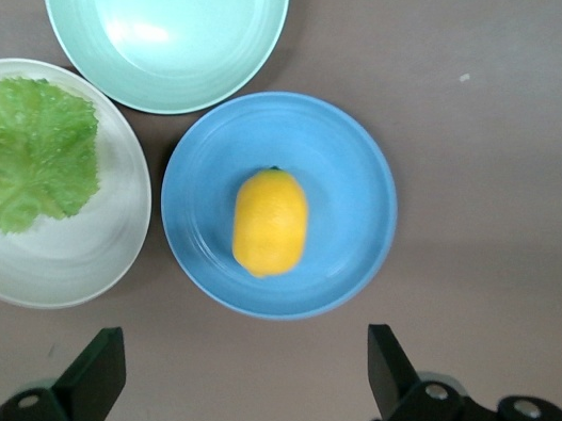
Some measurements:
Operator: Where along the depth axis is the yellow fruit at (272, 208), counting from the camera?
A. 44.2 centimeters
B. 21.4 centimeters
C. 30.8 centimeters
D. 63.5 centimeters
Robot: C
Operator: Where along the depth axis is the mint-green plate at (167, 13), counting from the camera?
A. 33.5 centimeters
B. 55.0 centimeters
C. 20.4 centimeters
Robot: A
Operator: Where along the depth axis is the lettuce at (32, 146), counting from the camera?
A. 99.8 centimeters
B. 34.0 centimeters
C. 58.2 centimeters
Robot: B
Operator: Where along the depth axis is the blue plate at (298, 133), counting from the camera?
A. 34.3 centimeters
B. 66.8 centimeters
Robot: A
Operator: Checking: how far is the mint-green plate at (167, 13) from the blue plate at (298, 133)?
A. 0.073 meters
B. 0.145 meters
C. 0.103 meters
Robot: B
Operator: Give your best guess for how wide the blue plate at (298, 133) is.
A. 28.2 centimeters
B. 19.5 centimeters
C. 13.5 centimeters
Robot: B
